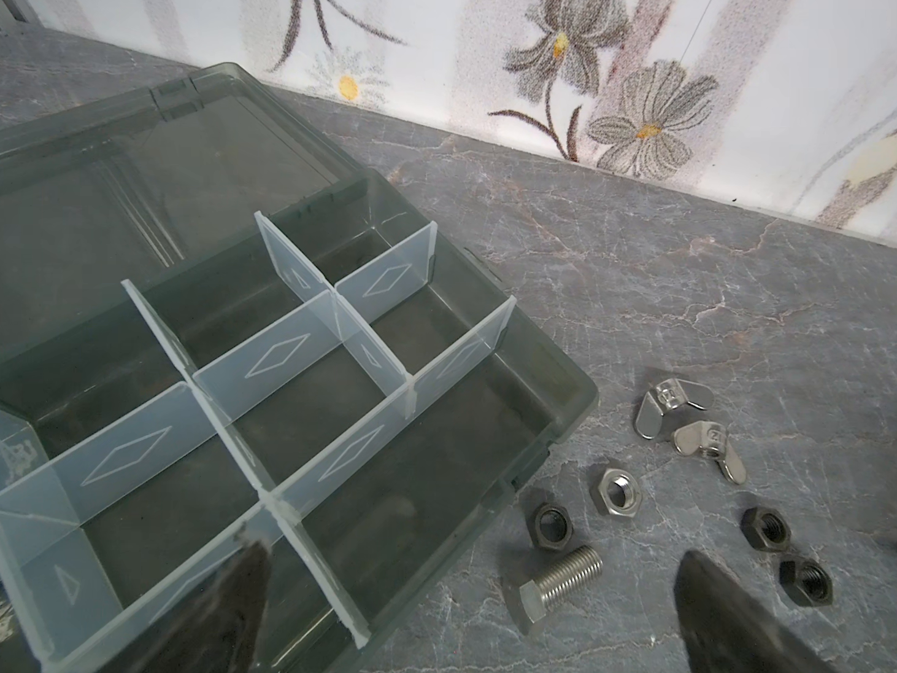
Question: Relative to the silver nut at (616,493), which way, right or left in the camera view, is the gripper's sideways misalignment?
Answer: left

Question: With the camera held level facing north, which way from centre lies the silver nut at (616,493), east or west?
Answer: east

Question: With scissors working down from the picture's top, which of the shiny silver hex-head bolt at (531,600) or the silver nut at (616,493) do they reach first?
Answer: the silver nut

